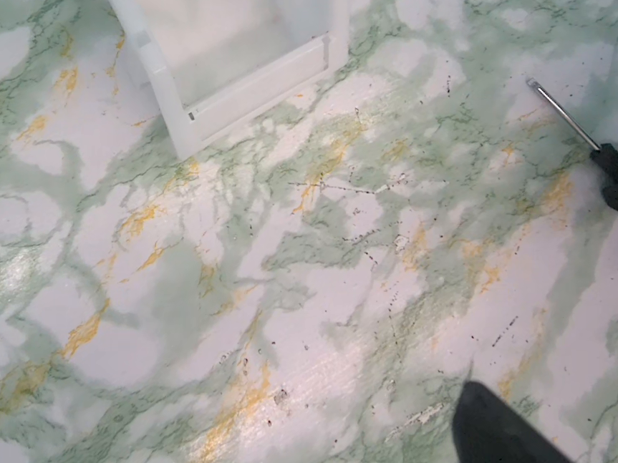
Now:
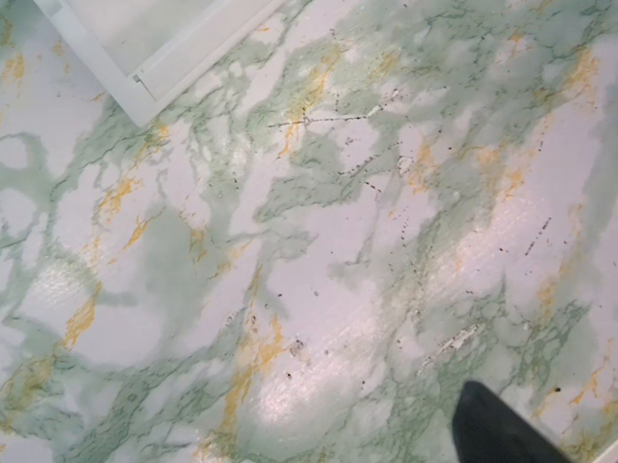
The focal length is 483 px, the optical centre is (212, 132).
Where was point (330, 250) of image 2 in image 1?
[325, 308]
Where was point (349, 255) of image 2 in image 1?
[340, 316]
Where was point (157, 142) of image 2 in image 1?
[186, 176]
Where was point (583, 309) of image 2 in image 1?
[534, 405]
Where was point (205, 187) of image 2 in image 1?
[223, 228]
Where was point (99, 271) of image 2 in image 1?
[110, 288]
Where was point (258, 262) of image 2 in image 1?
[259, 308]
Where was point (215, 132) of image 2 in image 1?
[240, 178]
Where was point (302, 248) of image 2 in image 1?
[300, 302]
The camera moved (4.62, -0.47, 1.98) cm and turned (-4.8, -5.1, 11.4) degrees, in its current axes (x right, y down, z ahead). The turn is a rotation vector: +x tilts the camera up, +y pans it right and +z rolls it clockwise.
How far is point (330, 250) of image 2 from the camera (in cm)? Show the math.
In image 1: (325, 308)
Lens distortion: small, but non-square pixels can throw off triangulation
Depth ≈ 28.9 cm
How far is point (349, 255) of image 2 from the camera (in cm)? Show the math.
In image 1: (340, 316)
Lens distortion: small, but non-square pixels can throw off triangulation
Depth ≈ 29.0 cm
